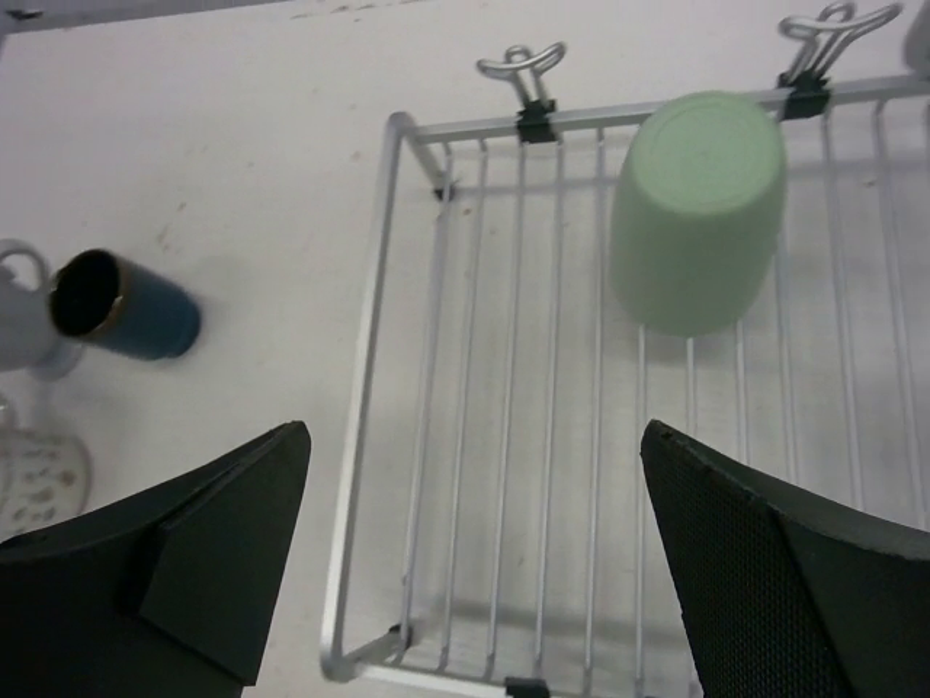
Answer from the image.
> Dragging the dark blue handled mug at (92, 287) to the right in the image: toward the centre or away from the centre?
toward the centre
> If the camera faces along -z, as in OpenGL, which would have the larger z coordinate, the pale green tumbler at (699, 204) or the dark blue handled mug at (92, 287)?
the pale green tumbler
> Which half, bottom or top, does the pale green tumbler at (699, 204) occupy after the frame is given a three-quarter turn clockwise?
top
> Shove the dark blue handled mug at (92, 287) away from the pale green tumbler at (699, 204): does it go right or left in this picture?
left
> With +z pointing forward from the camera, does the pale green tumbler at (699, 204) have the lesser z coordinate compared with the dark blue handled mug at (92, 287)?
yes
